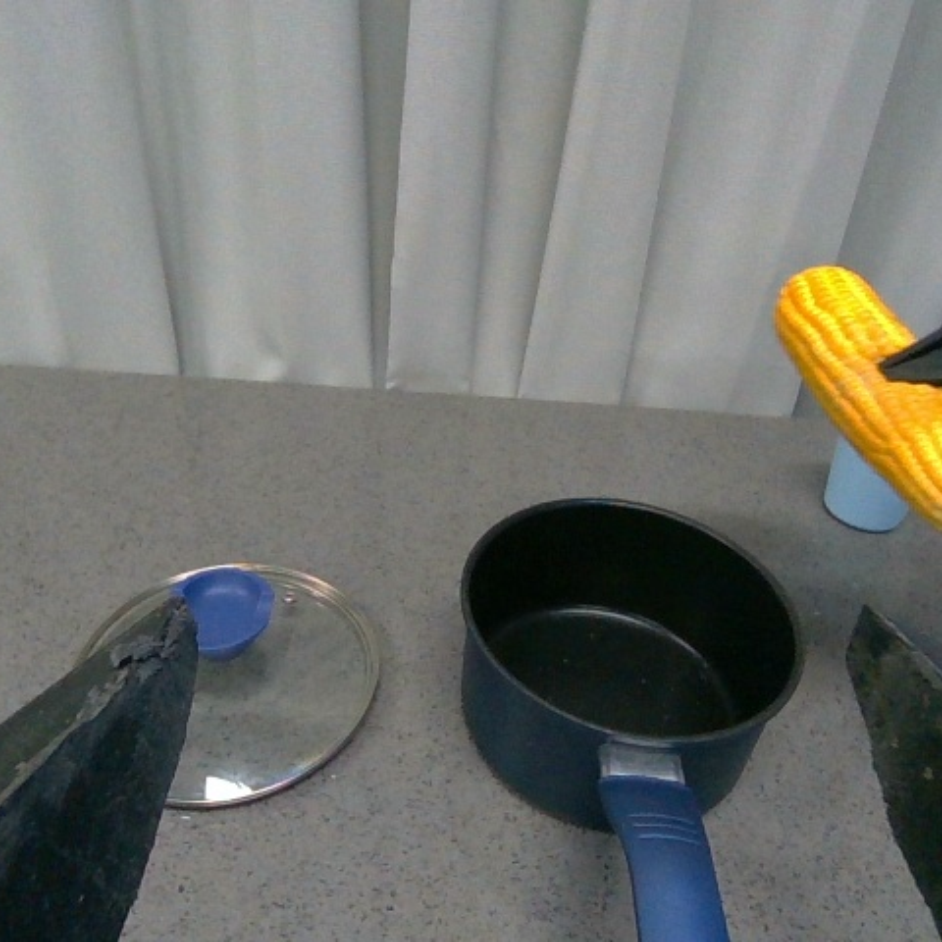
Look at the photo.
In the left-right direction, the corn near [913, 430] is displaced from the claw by 181 millimeters right.
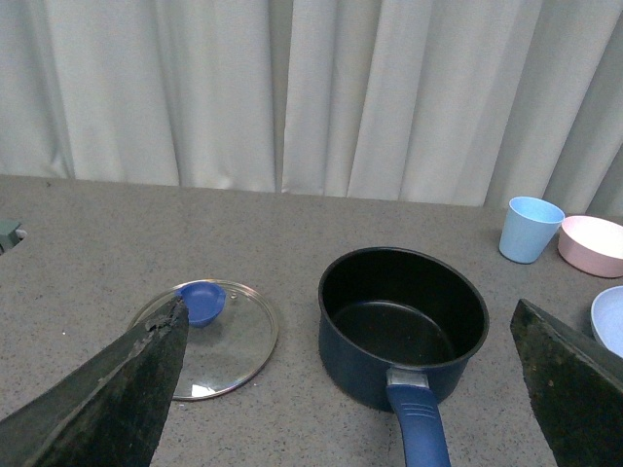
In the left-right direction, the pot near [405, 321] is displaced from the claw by 103 millimeters right.
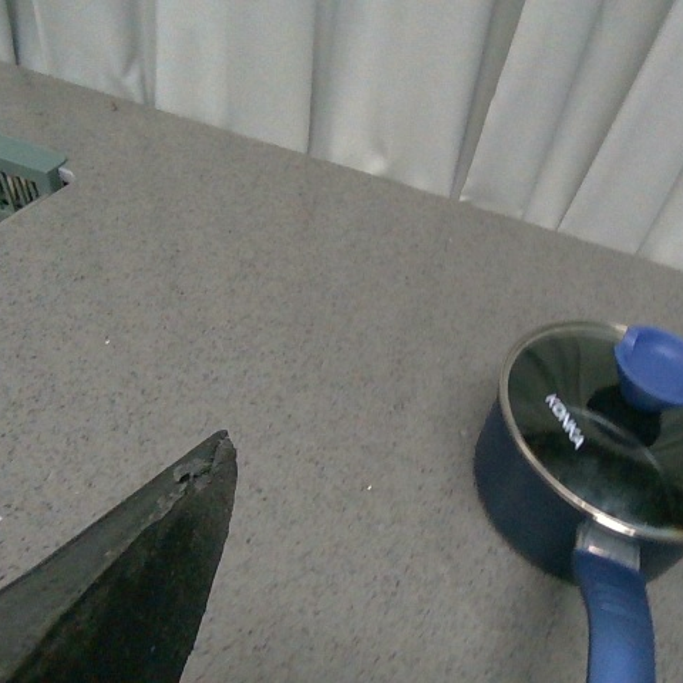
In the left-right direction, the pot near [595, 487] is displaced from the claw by 86 millimeters right.
